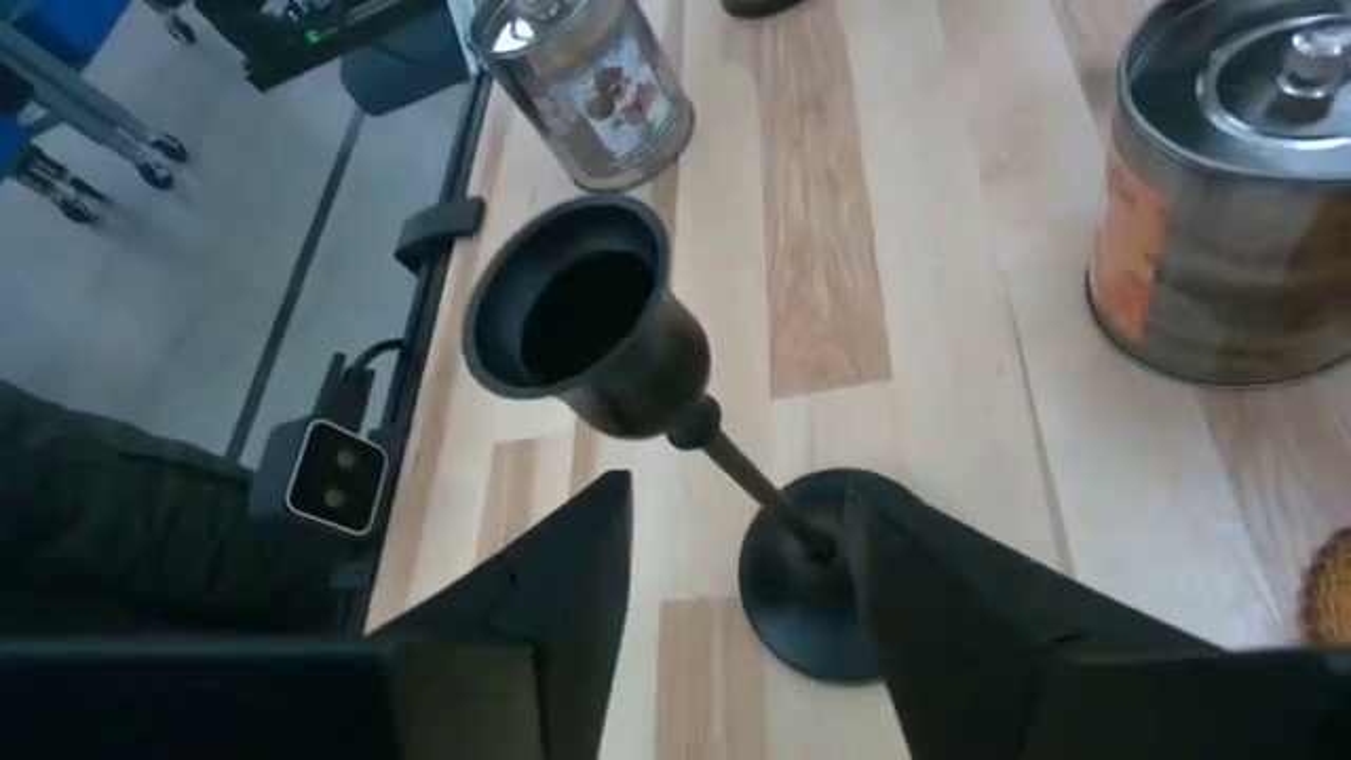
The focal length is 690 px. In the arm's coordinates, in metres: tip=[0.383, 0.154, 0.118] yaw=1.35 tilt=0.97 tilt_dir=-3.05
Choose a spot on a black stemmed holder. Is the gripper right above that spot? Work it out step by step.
Black stemmed holder: pixel (583, 334)
Where the gripper would land: (884, 642)
Gap right in the image ≈ -0.016 m
Gap up in the image ≈ 0.021 m
Image right, in the arm's axes = (cos(yaw), sin(yaw)) = (cos(1.35), sin(1.35)) = (0.219, 0.976)
Image up, in the arm's axes = (-sin(yaw), cos(yaw)) = (-0.976, 0.219)
Move = gap right · image right + gap up · image up = -0.016 · (0.219, 0.976) + 0.021 · (-0.976, 0.219) = (-0.024, -0.011) m
Goal = tip + move = (0.383, 0.154) + (-0.024, -0.011) = (0.359, 0.143) m
Distance to move = √((-0.024)² + (-0.011)²) = 0.026 m
Lined up (within 0.02 m)? 0.026 ≥ 0.02, so no
